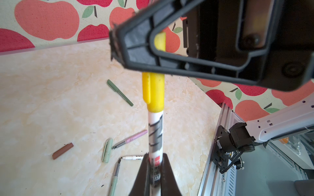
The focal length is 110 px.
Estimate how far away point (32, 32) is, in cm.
38.7
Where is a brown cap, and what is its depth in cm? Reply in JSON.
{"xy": [62, 151], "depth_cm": 26.5}
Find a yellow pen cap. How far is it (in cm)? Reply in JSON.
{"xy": [154, 91], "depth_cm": 6.3}
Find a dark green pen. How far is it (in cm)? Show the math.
Location: (120, 92)
Edge pixels: (107, 81), (133, 105)
Apparent size = √((133 − 107)² + (105 − 81)²) = 35 px
Physical size ≈ 13.5 cm
Distance from the camera = focal length × physical size / apparent size = 110 × 13.5 / 35 = 42.4 cm
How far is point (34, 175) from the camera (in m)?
0.23
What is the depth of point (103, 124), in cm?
34.5
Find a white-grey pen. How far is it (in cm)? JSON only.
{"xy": [155, 132], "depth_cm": 7.2}
